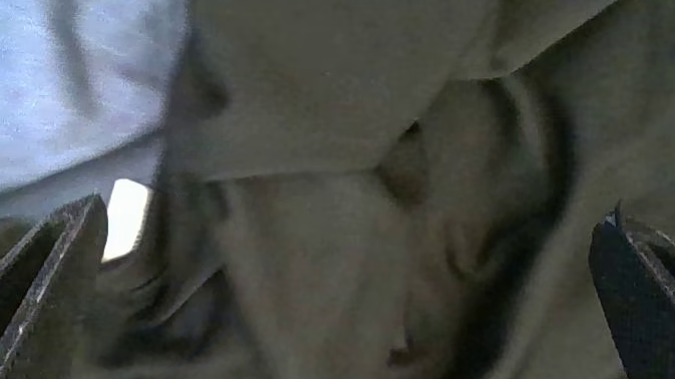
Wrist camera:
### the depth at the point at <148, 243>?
About 19.6 cm from the camera.

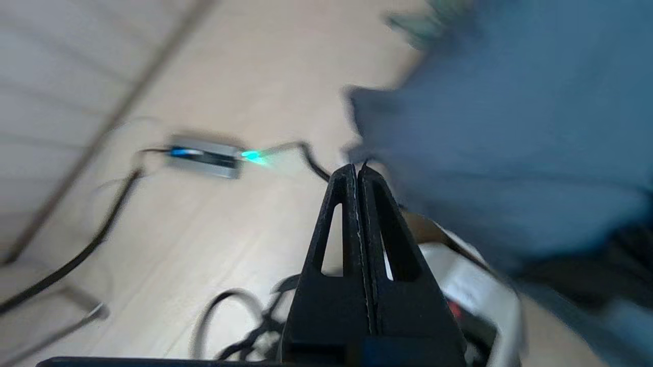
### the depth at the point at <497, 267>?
About 61.7 cm from the camera.

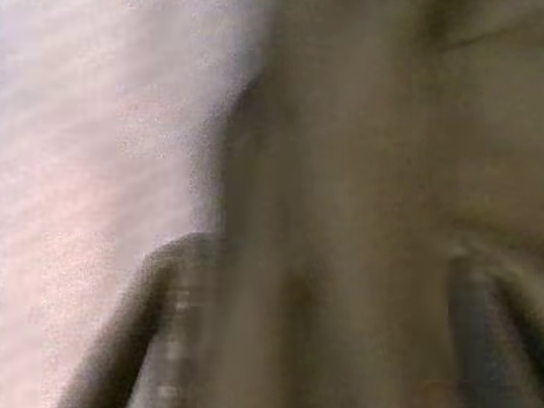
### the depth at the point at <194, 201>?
About 23.6 cm from the camera.

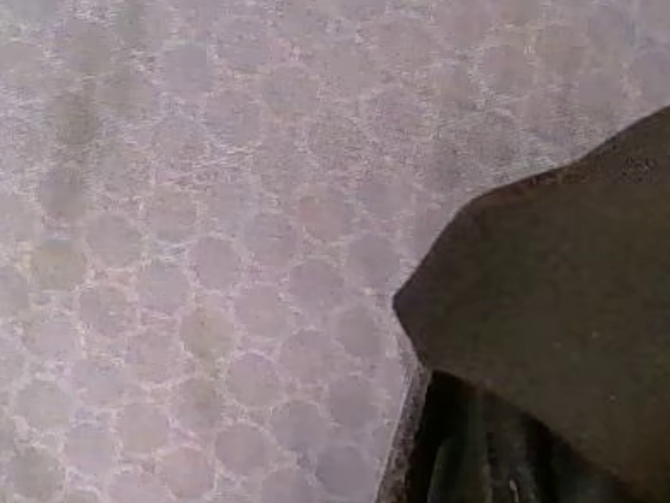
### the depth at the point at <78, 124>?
About 14.7 cm from the camera.

